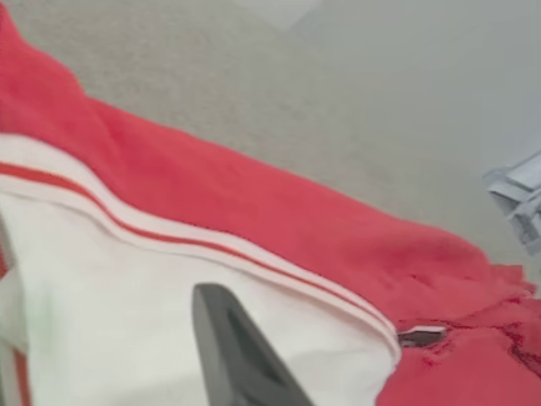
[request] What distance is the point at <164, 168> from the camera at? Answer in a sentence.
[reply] Measured from the camera, the point at <164, 168> is 21.4 centimeters away.
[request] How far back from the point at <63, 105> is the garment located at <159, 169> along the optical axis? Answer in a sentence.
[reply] How much farther the garment located at <159, 169> is than the point at <63, 105> from the camera: 3.3 centimeters.
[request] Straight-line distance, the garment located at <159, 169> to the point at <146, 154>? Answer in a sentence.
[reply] As the crow flies, the garment located at <159, 169> to the point at <146, 154> is 0.7 centimeters.
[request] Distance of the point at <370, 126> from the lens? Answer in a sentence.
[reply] The picture puts the point at <370, 126> at a depth of 43.4 centimeters.
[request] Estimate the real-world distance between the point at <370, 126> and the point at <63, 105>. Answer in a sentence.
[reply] As the crow flies, the point at <370, 126> to the point at <63, 105> is 28.6 centimeters.
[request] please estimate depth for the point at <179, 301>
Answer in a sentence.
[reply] The camera sees the point at <179, 301> at a depth of 17.8 centimeters.
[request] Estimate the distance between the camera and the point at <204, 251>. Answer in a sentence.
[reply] The point at <204, 251> is at a depth of 19.9 centimeters.
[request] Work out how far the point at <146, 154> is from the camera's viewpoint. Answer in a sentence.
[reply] The z-distance from the camera to the point at <146, 154> is 20.9 centimeters.
